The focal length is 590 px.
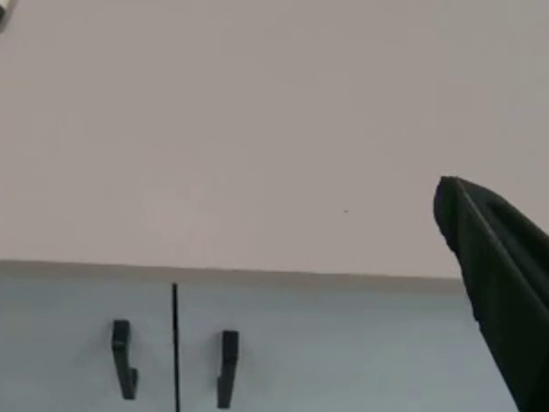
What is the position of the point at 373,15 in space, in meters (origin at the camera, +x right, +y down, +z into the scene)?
(0.080, -0.161, 0.518)

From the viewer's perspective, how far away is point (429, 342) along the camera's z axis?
43.5 cm

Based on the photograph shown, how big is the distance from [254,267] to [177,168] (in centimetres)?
8.6

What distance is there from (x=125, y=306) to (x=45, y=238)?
0.08 m

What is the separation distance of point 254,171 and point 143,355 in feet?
0.59

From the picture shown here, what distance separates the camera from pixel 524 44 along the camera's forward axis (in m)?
0.51

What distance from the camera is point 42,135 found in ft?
1.28

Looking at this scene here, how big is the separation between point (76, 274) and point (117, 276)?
0.085 feet

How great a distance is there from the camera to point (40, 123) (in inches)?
15.60

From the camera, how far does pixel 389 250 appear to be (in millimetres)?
371

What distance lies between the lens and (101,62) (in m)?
0.44

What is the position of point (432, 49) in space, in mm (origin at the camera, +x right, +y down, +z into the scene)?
(122, -124, 495)

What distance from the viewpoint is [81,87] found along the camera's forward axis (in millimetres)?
421

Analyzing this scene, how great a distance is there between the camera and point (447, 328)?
1.366 ft

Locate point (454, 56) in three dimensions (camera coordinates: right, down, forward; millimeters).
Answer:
(137, -117, 493)

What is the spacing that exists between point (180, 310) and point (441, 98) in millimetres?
245

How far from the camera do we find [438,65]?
0.48 m

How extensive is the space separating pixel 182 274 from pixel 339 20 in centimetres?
27.2

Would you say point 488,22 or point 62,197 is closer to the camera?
point 62,197
